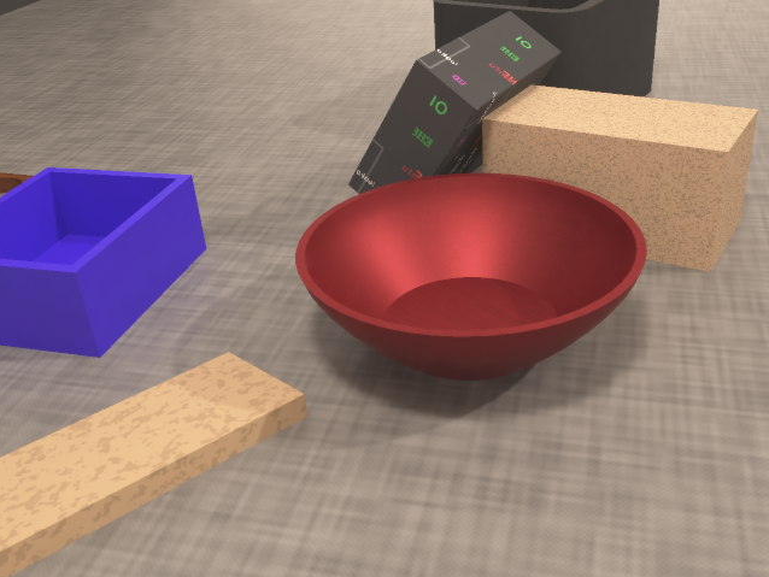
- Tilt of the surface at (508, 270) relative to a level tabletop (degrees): 44 deg
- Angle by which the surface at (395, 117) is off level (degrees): 90 deg
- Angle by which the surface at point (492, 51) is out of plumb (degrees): 57 deg
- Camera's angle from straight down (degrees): 60 deg
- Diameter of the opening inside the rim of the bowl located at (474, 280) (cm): 12.0 cm
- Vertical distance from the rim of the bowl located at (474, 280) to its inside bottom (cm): 3.5 cm
